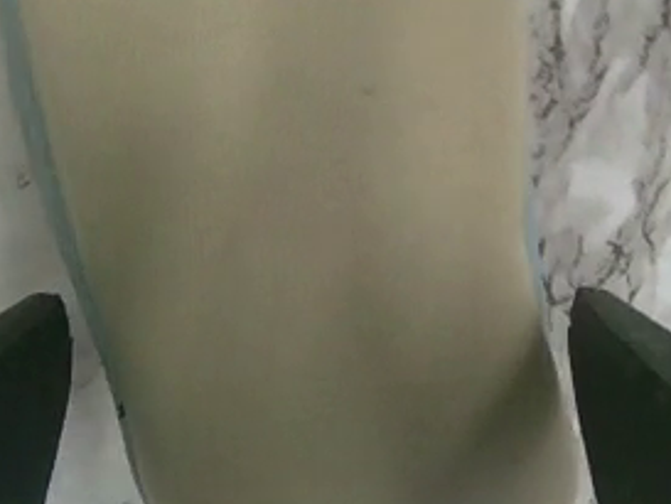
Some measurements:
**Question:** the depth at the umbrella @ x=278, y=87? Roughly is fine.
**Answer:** 5in

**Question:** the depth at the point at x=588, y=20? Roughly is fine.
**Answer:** 7in

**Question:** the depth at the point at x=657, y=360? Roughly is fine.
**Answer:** 4in

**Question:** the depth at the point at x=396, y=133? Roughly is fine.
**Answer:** 5in

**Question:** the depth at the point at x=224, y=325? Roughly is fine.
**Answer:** 5in

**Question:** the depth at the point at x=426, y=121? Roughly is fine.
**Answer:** 5in

